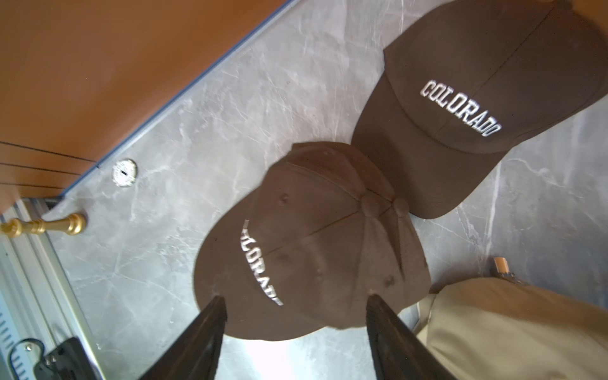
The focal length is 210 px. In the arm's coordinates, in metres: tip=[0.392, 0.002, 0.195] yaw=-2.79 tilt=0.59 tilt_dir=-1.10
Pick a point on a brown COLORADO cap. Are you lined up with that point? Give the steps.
Brown COLORADO cap: at (315, 243)
Spot straight below the gripper: (304, 268)
Error right in the image ≈ 0.009 m
Error up in the image ≈ 0.018 m
Image right, in the arm's axes = (cos(yaw), sin(yaw)) = (cos(-2.79), sin(-2.79)) = (-0.939, -0.344)
Image up, in the arm's axes = (-sin(yaw), cos(yaw)) = (0.344, -0.939)
Move = error right · image right + error up · image up = 0.009 · (-0.939, -0.344) + 0.018 · (0.344, -0.939) = (-0.002, -0.020) m
New position = tip + move = (0.392, 0.002) + (-0.002, -0.020) = (0.390, -0.018) m
Length of the move = √((-0.002)² + (-0.020)²) = 0.02010 m
Lined up (within 0.02 m)? 0.02010 ≥ 0.02, so no
